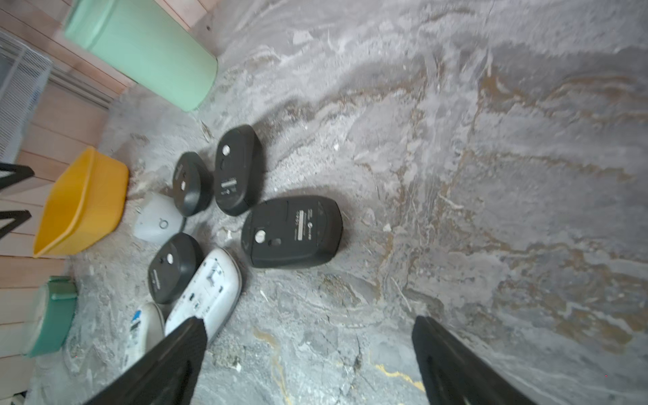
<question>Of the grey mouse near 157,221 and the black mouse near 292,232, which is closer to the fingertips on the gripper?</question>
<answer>the black mouse</answer>
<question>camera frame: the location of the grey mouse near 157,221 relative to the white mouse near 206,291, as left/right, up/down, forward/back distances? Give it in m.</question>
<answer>left by 0.099 meters, up by 0.058 meters, forward by 0.075 meters</answer>
